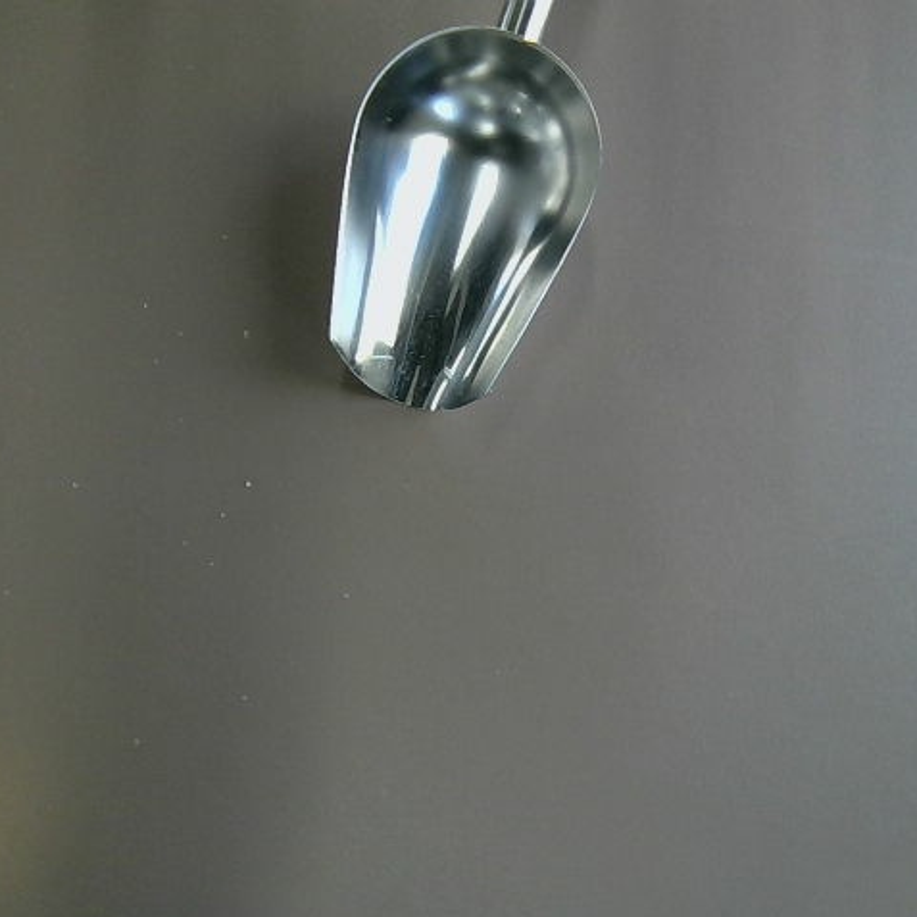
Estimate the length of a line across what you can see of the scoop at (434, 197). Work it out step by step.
Actual span ≈ 9.7 cm
Edge pixels: (343, 184), (584, 219)
Apparent span = √((584 - 343)² + (219 - 184)²) = 244 px
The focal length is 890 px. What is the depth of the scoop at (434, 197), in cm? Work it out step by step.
Distance = focal length · actual span / apparent span = 890 · 9.7 / 244 = 35.4 cm
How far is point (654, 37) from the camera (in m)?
0.395
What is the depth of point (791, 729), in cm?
37.0
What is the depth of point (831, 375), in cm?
38.5
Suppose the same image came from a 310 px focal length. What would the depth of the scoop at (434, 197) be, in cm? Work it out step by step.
Distance = focal length · actual span / apparent span = 310 · 9.7 / 244 = 12.3 cm
